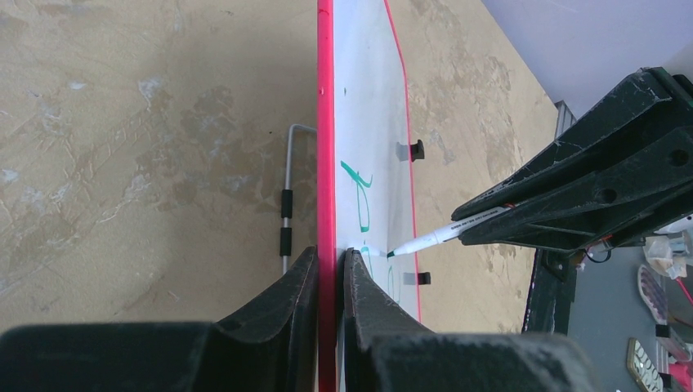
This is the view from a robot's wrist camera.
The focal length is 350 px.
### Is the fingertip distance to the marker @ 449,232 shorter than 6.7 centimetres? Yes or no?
no

